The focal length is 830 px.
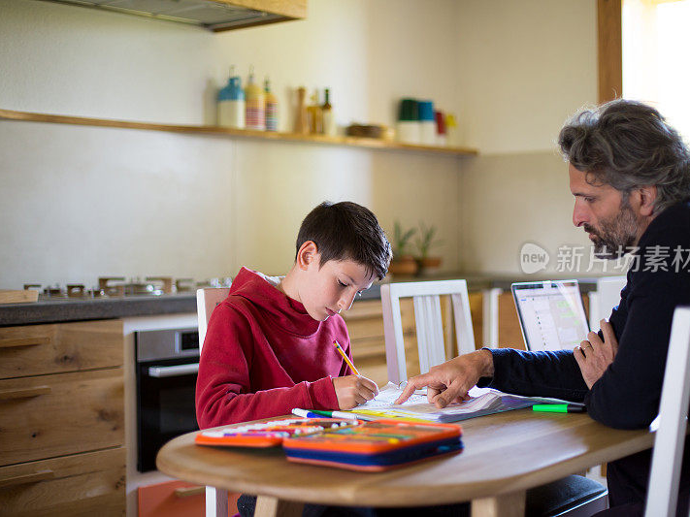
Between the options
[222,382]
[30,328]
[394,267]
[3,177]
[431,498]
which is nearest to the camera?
[431,498]

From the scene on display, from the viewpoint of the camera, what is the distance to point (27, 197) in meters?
2.95

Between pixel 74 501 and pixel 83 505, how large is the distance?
1.5 inches

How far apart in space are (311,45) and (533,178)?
1.35 meters

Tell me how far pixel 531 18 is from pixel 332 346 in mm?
2960

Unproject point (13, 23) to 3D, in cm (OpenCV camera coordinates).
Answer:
(-117, -83, 291)

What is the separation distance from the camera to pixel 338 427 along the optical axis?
1220mm

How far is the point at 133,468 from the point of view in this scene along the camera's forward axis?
2662 mm

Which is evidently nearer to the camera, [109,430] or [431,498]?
[431,498]

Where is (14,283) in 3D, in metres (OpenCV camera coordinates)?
(-1.17, 0.09, 2.93)

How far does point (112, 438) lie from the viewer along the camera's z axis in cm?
258

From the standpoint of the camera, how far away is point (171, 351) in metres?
2.72

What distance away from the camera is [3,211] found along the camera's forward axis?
9.51 ft

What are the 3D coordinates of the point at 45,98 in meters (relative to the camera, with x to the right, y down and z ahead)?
(-1.09, -0.58, 2.99)

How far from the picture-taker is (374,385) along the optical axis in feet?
4.84

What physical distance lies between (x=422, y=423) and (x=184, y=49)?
8.05ft

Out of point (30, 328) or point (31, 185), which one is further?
point (31, 185)

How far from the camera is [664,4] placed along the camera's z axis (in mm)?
3687

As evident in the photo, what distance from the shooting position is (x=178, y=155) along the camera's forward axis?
338cm

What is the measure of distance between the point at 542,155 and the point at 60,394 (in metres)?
2.74

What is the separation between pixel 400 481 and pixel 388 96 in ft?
11.2

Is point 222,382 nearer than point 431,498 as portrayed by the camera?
No

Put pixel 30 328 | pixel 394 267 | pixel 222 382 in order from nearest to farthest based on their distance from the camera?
pixel 222 382 → pixel 30 328 → pixel 394 267
